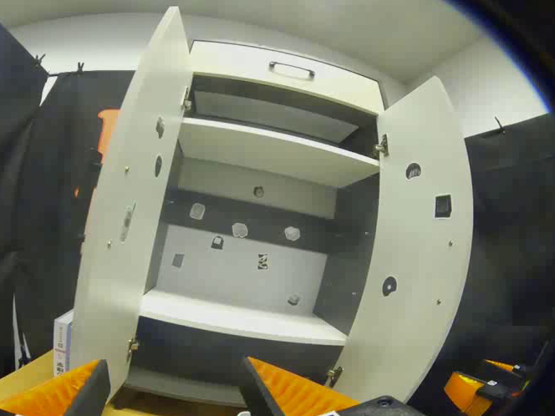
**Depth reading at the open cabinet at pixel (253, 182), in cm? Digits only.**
83.1

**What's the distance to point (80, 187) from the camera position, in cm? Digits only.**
81.1

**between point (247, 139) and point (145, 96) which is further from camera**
point (247, 139)

